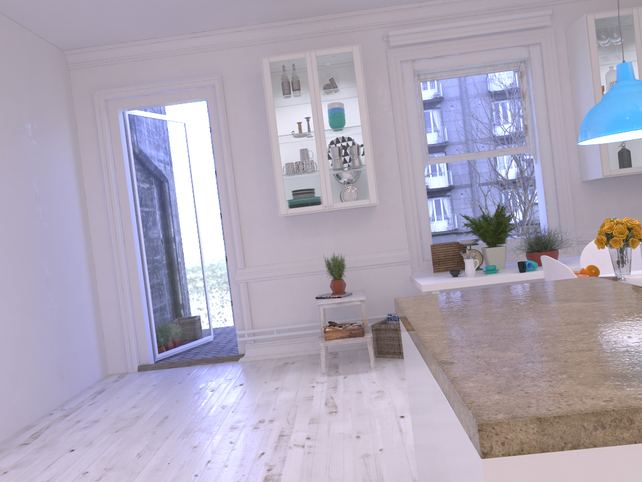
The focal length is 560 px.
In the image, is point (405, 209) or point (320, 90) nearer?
point (320, 90)

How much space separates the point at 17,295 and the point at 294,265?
2.18 m

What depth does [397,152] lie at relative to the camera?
16.1 ft

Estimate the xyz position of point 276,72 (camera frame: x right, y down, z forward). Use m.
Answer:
(-0.37, -1.38, 4.54)

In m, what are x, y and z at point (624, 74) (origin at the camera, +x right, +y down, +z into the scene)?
(1.68, -0.92, 3.08)

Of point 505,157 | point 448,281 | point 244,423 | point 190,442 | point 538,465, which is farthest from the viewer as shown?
point 505,157

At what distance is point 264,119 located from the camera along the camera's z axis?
4.96 m

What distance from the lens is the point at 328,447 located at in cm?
280

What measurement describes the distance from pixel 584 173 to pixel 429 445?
13.6 ft

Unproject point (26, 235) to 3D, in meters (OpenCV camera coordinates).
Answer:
(-2.14, -0.04, 4.04)

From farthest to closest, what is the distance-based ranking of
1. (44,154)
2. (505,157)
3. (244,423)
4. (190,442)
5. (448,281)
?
1. (505,157)
2. (44,154)
3. (448,281)
4. (244,423)
5. (190,442)

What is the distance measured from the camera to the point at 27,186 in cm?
413

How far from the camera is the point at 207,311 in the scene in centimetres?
604

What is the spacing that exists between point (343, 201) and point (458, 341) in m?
3.46

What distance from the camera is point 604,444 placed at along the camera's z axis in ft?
2.24

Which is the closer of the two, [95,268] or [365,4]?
[365,4]

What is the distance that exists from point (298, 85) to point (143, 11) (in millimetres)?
1317

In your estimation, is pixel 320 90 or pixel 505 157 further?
pixel 505 157

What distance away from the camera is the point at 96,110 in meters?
4.97

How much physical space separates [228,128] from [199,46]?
0.77m

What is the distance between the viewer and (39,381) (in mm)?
3984

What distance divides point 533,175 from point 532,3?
12.3 feet

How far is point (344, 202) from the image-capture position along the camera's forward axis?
455 centimetres
